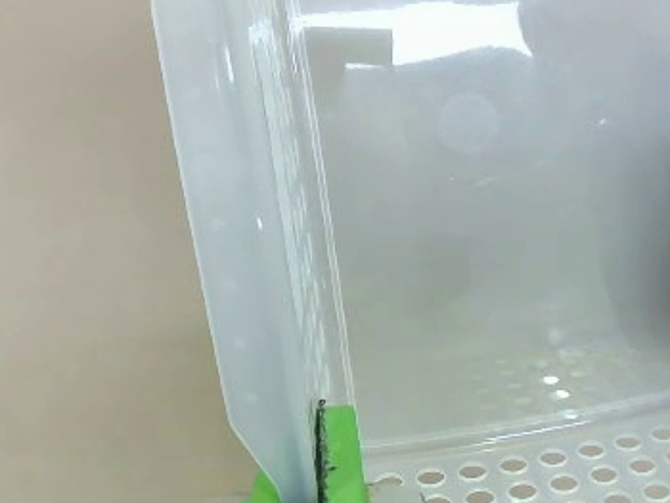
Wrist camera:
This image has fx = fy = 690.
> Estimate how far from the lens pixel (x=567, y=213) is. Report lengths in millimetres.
203
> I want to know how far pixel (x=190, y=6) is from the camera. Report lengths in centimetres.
9.9
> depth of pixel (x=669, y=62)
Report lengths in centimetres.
18.7
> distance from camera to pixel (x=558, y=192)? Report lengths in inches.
8.0
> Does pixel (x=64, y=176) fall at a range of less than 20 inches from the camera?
Yes
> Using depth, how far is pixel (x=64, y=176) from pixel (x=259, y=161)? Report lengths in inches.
5.6
